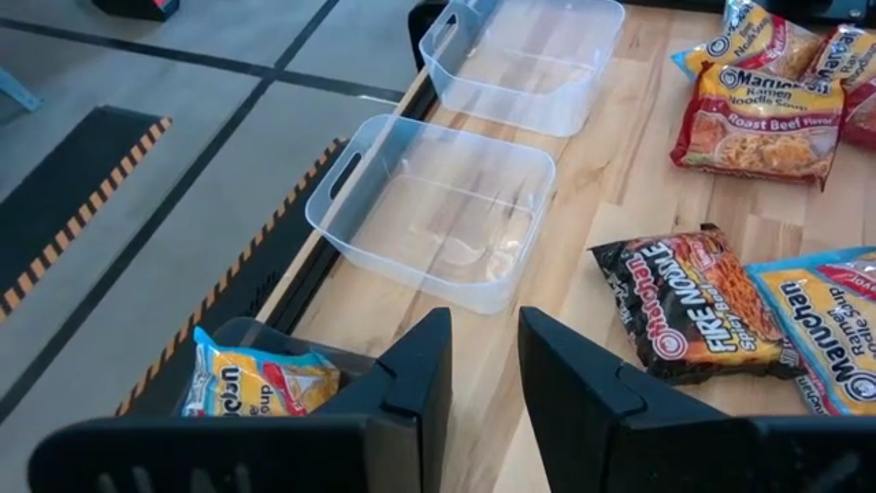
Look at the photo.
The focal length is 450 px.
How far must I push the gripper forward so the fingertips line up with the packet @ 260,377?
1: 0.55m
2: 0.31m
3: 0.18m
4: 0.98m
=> 3
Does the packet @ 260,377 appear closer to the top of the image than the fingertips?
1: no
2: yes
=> 1
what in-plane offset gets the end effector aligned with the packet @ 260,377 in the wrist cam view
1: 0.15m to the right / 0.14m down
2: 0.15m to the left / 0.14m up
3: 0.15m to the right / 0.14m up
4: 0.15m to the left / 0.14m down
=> 4
